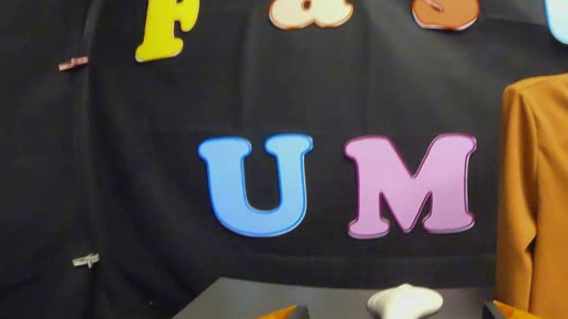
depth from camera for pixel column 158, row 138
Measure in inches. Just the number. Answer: 40.5
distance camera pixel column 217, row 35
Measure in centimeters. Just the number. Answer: 96.5
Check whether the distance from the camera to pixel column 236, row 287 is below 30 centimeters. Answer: Nope
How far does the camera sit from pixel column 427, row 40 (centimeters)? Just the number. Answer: 86.8
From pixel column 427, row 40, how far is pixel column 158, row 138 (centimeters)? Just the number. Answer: 84.7
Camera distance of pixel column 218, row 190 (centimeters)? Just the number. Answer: 101.2
